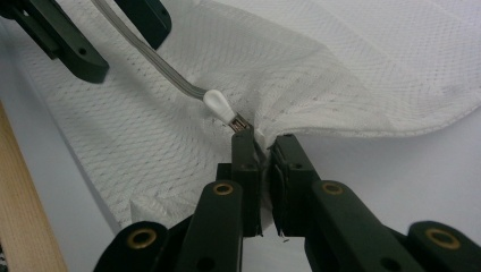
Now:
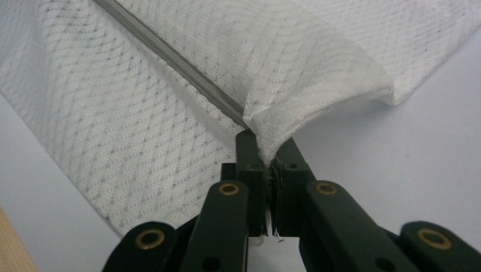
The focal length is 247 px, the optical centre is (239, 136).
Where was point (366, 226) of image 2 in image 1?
on the gripper
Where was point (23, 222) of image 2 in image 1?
[61, 238]
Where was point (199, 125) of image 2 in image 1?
hidden
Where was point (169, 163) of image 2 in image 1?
hidden
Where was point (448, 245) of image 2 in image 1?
on the gripper
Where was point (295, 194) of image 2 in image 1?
on the gripper
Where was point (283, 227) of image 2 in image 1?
on the gripper
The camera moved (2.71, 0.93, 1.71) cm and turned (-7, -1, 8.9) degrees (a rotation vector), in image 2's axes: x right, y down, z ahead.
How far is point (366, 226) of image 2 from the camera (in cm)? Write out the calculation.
Same point in image 1: it moves with the camera, so can't triangulate
Depth by eye ≈ 5.6 cm
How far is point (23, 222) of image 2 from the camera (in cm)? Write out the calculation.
Same point in image 1: (61, 238)
Lens distortion: small
Corrected for the turn = (61, 238) rotated by (7, 1, -8.9) degrees = (90, 227)
Disparity in x = 90 - 23 = 67 px
Pixels from centre = 90 - 239 = -149 px
Depth = (focal length · move right - pixels from centre · move ahead) / disparity = (247 · 2.71 - (-149) · 1.71) / 67 = (669.37 - (-254.79)) / 67 = 924.16 / 67 = 13.8 cm
